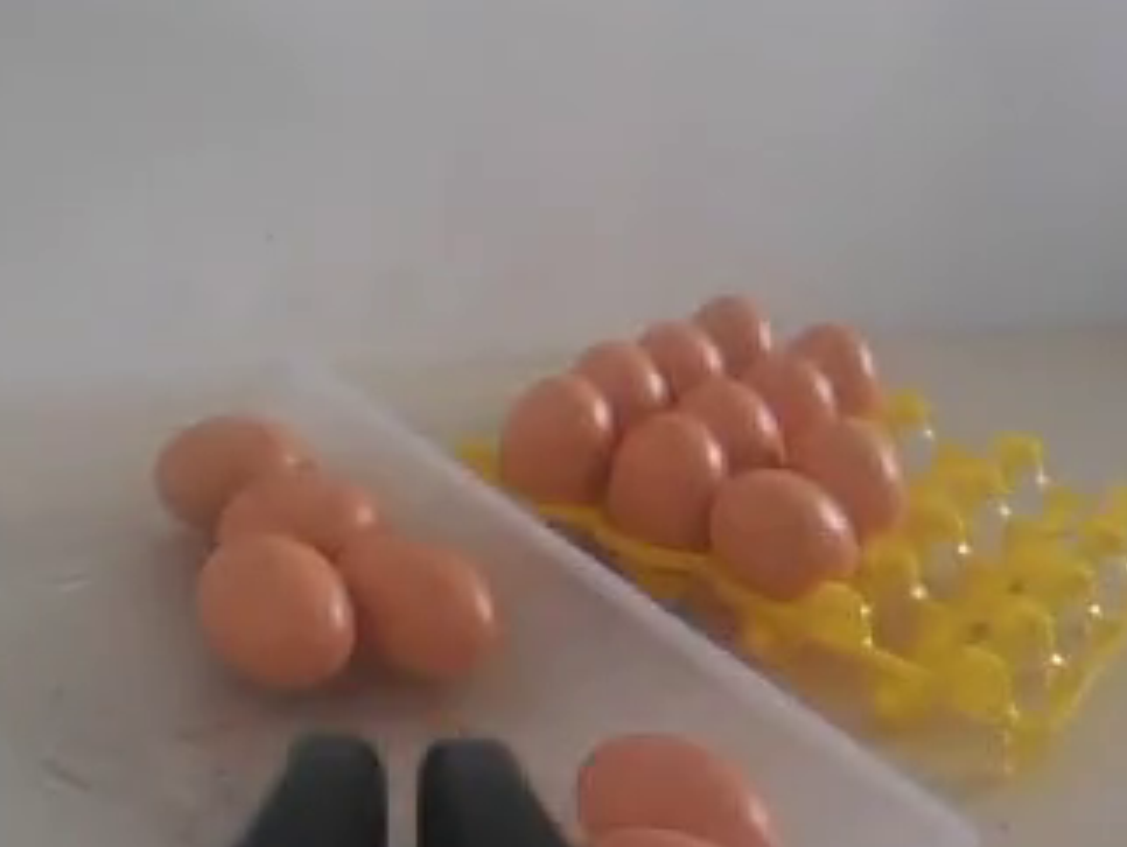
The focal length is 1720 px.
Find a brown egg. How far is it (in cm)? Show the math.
Position in the image: (274, 610)
Endpoints: (200, 573), (350, 648)
Span in pixels = √((350 − 200)² + (648 − 573)²) = 168 px
Physical span ≈ 5.3 cm
Distance = focal length × physical span ÷ span in pixels = 1720 × 5.3 ÷ 168 = 54.3 cm
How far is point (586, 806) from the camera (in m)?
0.473
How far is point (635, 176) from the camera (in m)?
0.754
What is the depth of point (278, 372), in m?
0.704
